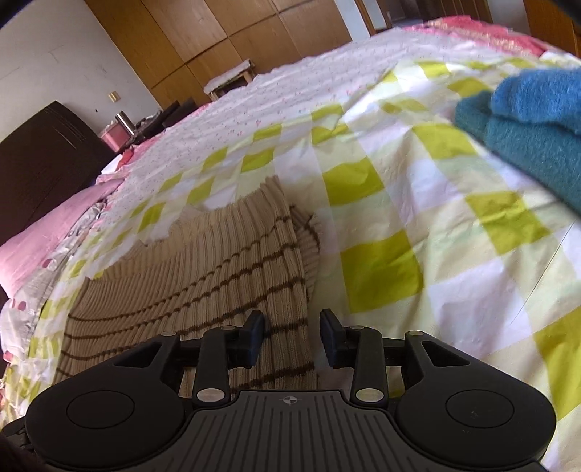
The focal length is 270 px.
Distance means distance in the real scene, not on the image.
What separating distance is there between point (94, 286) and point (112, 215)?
0.458 meters

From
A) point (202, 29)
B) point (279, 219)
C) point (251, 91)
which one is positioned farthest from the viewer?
point (202, 29)

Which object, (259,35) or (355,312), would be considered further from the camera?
(259,35)

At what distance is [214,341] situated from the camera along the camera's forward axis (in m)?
0.083

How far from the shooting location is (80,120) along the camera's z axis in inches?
41.41

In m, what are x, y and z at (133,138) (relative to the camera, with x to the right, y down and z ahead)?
(-0.873, -0.623, 1.223)

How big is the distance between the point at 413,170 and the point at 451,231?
0.073 meters

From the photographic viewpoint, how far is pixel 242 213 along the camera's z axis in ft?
0.861

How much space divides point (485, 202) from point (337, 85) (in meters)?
0.443

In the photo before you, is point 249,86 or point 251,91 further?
point 249,86

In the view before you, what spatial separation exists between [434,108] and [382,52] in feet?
1.349

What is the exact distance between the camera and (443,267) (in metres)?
0.155

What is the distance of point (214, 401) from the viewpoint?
0.055m

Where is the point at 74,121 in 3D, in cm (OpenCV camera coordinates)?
(-120.7, -72.7, 101.9)

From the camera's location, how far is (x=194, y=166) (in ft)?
1.671

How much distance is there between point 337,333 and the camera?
9.7cm

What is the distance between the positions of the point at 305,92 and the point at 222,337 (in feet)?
1.947

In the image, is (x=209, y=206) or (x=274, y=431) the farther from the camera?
(x=209, y=206)

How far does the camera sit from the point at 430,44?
471mm

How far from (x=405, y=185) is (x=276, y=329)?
0.155m

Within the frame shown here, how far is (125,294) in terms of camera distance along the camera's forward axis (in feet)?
0.947

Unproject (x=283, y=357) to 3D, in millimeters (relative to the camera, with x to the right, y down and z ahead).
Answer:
(-4, 60, 146)

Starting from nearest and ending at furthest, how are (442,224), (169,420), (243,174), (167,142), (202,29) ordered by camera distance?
(169,420) → (442,224) → (243,174) → (167,142) → (202,29)
